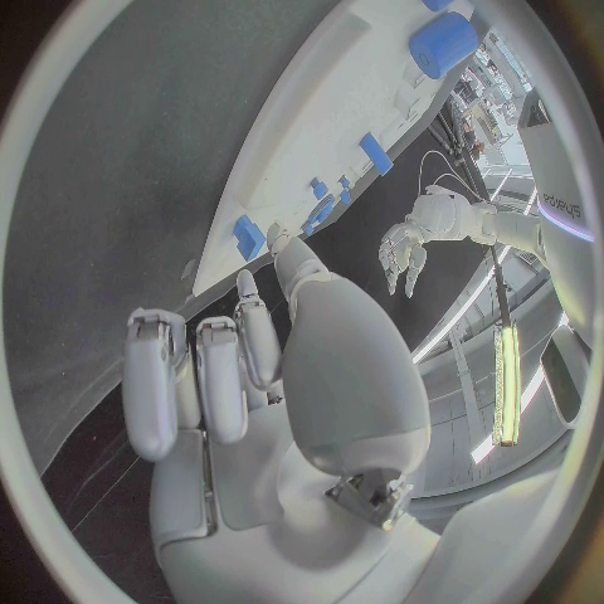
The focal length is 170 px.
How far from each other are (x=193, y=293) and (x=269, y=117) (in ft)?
0.54

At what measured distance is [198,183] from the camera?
7.5cm

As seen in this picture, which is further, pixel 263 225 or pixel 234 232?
pixel 263 225

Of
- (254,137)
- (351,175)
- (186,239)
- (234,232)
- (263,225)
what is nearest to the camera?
(254,137)

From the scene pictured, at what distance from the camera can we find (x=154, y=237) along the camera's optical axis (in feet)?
0.24

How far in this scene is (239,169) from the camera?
0.09 meters

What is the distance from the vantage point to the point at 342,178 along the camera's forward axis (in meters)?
0.25

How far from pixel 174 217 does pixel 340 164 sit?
0.17 meters

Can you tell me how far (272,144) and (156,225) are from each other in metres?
0.07

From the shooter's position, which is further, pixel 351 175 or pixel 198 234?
pixel 351 175

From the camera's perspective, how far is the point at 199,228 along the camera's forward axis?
4.13 inches

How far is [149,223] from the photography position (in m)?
0.07

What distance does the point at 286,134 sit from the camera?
7.1cm

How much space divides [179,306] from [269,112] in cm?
17.5

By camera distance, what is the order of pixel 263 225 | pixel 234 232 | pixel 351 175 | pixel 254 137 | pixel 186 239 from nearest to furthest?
pixel 254 137 → pixel 186 239 → pixel 234 232 → pixel 263 225 → pixel 351 175

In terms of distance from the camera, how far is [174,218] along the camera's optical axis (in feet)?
0.26

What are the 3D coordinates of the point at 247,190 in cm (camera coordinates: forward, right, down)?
(9.2, -3.0, -5.4)

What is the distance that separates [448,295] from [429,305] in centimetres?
20.9

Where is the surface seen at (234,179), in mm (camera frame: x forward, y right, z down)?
(90, -38, -60)

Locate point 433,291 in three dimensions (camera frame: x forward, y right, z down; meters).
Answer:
(1.121, 1.116, -0.067)

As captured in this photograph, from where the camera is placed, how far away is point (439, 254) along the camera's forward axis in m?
1.00

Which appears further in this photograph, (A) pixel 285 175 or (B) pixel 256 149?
(A) pixel 285 175

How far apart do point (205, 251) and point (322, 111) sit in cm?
11.8
